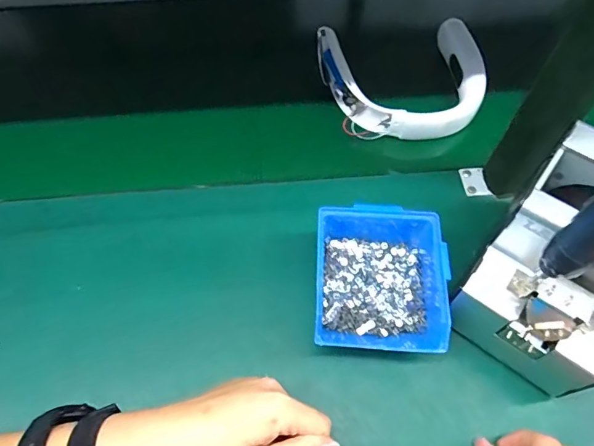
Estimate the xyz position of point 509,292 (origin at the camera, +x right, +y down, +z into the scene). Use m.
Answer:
(0.186, 0.061, 0.376)

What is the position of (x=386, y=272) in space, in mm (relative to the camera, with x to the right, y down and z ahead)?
(98, 54, 468)

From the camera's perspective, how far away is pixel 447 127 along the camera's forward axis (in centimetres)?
58.3

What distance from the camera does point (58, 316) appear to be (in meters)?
0.458

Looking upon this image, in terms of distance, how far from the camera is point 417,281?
18.24 inches

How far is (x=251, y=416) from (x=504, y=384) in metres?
0.253

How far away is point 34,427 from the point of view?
1.085 ft

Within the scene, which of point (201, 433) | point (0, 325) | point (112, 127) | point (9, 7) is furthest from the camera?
point (9, 7)

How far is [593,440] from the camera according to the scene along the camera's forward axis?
39.3 centimetres

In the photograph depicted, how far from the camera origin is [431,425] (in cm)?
38.6

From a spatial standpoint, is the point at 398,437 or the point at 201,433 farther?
the point at 398,437

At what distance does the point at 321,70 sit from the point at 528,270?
0.427 meters

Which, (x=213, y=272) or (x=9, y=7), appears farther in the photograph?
(x=9, y=7)

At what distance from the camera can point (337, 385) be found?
1.350 ft

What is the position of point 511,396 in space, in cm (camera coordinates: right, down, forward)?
(20.4, 16.5, 40.9)

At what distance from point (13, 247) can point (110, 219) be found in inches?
4.28

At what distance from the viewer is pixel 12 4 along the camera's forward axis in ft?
2.517

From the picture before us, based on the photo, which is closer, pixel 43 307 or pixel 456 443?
pixel 456 443

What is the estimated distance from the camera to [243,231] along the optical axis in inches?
19.54

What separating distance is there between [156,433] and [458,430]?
0.858 ft

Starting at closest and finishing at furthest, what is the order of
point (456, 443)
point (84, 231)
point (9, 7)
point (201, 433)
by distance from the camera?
point (201, 433), point (456, 443), point (84, 231), point (9, 7)

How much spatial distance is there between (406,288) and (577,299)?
0.157 metres

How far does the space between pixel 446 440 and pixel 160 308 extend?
0.312 meters
